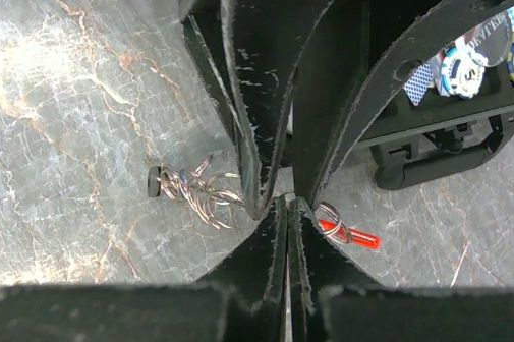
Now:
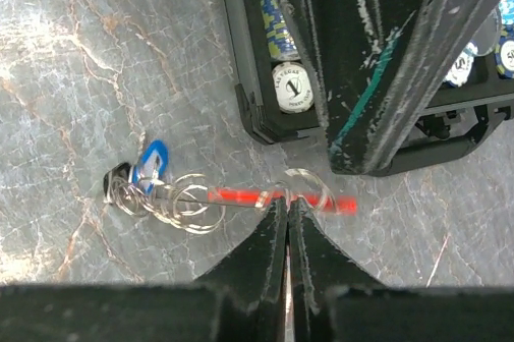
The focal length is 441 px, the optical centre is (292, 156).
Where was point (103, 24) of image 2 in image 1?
[119, 62]
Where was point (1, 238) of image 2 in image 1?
[37, 265]
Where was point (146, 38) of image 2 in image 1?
[159, 71]
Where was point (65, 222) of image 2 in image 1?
[94, 248]
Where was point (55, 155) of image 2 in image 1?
[81, 186]
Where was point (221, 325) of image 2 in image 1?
on the gripper
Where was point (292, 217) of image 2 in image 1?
on the gripper
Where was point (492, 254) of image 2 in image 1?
out of view
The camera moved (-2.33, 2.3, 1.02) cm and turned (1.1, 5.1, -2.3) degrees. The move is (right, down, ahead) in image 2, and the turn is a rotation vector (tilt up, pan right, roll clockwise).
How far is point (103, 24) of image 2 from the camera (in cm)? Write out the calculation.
Match in image 1: (119, 62)
Lens distortion: small
Without the rotation = (119, 62) rotated by (-1.1, -5.1, 2.3) degrees = (77, 59)
Parallax in y = 59 - 24 = 35 px
Pixels from centre = 59 - 156 = -97 px
Depth = (focal length * move down - pixels from centre * move ahead) / parallax = (441 * 2.3 - (-97) * 1.02) / 35 = (1014.3 - (-98.94)) / 35 = 1113.24 / 35 = 31.8 cm
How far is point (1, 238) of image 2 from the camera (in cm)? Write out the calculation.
Match in image 1: (37, 265)
Lens distortion: small
Without the rotation = (37, 265) rotated by (-1.1, -5.1, 2.3) degrees = (-25, 269)
Parallax in y = 269 - 238 = 31 px
Pixels from centre = 269 - 156 = 113 px
Depth = (focal length * move down - pixels from centre * move ahead) / parallax = (441 * 2.3 - 113 * 1.02) / 31 = (1014.3 - 115.26) / 31 = 899.04 / 31 = 29.0 cm
